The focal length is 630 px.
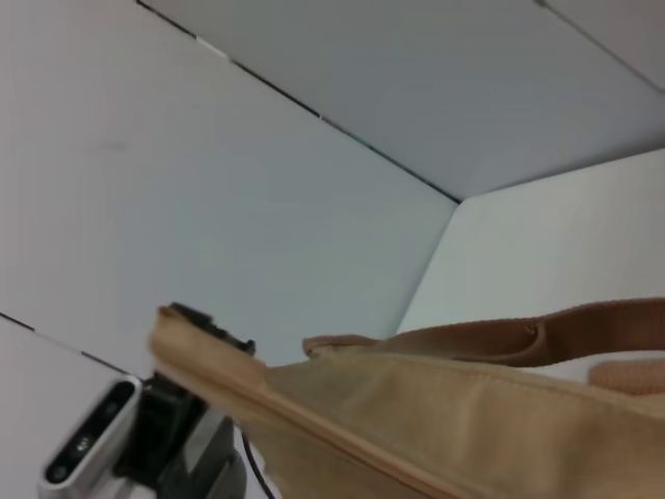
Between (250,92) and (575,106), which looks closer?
(575,106)

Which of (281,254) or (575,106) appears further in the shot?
(281,254)

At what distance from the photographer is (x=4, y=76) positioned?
72.6 centimetres

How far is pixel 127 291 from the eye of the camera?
0.762 m

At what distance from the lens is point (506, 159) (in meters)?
0.712

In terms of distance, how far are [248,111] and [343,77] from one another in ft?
0.509

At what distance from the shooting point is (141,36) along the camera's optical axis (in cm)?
76.8

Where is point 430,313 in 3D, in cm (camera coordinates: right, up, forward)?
(11.4, -7.8, 78.6)

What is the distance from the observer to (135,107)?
0.766 meters

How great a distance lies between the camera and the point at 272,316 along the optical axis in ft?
2.670

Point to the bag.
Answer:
[467, 417]

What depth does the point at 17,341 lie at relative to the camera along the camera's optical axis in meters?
0.728

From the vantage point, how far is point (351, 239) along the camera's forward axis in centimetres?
84.6

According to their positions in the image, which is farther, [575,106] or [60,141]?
[60,141]

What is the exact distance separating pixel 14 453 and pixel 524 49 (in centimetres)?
69.0

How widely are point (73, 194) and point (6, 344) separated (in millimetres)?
186

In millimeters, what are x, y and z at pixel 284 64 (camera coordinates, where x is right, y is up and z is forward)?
(-65, 220, 745)

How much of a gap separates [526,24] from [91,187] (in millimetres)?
517
